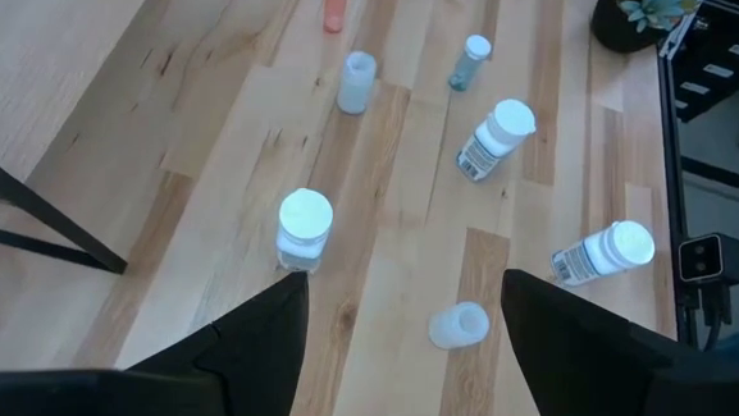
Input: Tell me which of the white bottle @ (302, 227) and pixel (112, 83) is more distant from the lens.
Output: Pixel (112, 83)
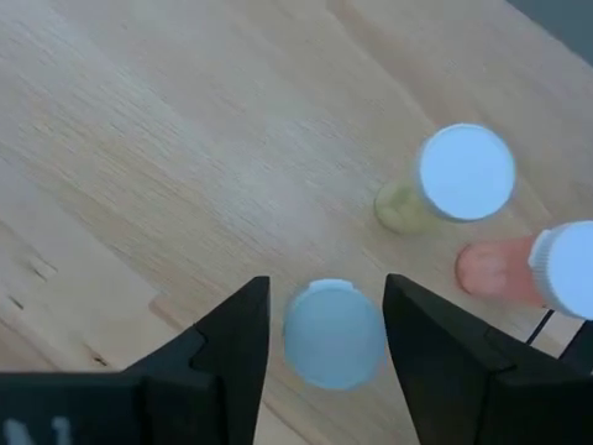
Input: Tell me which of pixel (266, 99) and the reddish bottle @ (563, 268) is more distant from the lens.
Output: Pixel (266, 99)
